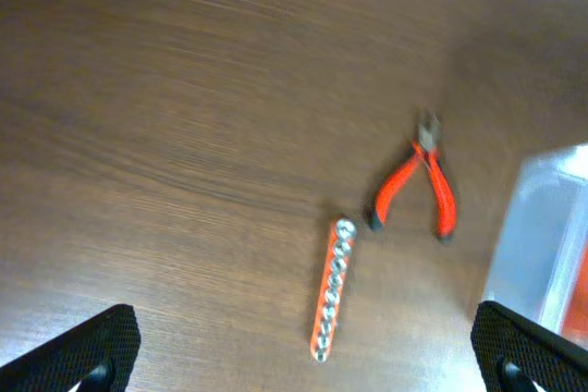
To tap the pliers located at (424, 154) on the edge nearest to the gripper, which edge should the gripper aim for, left or right as seen by the camera? Format: JSON Answer: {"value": "left"}
If I flick the pliers located at (424, 154) sideways toward whichever left-or-right border of the image is farthest, does it go right or left? Format: JSON Answer: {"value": "left"}
Mirror this picture across its horizontal midline: is the container located at (586, 184) now right or left of centre? Format: JSON Answer: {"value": "right"}
